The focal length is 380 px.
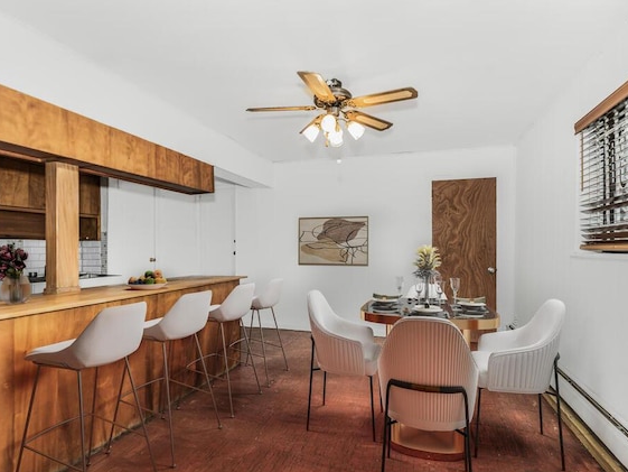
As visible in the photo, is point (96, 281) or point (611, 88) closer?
point (611, 88)

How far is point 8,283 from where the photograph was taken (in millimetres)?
2113

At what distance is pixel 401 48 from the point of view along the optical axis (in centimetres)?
259

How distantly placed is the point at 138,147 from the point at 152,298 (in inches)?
50.1

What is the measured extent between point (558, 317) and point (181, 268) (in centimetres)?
509

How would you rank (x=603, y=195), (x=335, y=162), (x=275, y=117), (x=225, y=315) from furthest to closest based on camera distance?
(x=335, y=162)
(x=275, y=117)
(x=225, y=315)
(x=603, y=195)

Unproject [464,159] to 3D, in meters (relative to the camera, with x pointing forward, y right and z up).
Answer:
(5.09, 2.00, 1.01)

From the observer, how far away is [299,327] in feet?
19.0

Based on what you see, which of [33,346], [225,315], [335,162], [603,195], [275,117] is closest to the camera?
[33,346]

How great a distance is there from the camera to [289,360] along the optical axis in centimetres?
429

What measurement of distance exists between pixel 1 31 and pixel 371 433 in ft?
11.0

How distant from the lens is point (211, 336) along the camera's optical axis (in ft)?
11.9

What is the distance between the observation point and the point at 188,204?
242 inches

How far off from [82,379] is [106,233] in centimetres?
301

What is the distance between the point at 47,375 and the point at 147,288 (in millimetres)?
921

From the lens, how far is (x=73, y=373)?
89.6 inches

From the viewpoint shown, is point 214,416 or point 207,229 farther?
point 207,229

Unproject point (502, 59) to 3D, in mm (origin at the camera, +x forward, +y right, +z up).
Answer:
(2717, 1333, 1242)

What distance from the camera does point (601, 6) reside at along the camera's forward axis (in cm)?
209

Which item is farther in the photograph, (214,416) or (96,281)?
(96,281)

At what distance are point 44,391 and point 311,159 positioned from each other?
4392mm

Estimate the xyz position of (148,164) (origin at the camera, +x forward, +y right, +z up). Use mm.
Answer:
(3363, -1411, 609)

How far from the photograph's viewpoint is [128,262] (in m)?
5.02
